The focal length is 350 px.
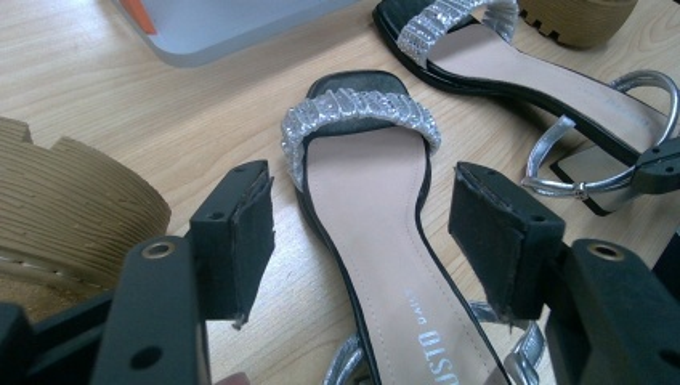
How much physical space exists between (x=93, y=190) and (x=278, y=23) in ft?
0.683

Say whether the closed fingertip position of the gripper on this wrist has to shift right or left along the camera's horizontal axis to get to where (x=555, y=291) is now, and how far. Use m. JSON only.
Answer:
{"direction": "right", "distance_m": 0.042}

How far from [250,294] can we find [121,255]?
0.069 metres

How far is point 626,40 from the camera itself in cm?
35.2

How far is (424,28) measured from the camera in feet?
0.841

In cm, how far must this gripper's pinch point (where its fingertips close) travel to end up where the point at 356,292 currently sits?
6.6

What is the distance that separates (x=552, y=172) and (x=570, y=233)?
0.048 meters

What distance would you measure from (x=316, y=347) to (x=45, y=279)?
0.115 meters

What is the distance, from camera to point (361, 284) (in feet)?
0.509

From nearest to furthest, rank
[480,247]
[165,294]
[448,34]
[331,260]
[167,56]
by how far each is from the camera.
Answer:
[165,294]
[480,247]
[331,260]
[167,56]
[448,34]

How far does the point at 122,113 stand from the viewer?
0.726ft

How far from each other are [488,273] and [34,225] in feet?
0.439

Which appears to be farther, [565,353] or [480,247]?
[480,247]

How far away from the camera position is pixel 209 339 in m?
0.168

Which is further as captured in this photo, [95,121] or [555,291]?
[95,121]

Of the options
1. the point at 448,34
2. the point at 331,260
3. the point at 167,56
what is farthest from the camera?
the point at 448,34

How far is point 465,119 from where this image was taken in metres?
0.265

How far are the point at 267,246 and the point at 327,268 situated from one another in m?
0.094

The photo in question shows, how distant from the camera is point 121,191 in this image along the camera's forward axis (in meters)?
0.125

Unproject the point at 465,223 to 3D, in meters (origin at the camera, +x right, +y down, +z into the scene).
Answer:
(0.037, 0.009, 0.103)

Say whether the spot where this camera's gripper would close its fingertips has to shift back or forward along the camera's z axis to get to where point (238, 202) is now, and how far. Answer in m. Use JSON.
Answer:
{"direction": "back", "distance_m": 0.025}

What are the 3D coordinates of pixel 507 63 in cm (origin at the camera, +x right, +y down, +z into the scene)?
(13.1, -10.1, 27.0)

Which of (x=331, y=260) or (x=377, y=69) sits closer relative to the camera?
(x=331, y=260)

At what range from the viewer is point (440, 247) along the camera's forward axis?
0.210 m

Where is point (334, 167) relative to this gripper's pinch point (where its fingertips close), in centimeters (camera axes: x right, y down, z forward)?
(-0.8, -1.0, 10.0)

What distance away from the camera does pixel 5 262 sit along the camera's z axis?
10.3cm

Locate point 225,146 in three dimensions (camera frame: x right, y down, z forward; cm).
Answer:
(-7.3, -2.9, 22.1)
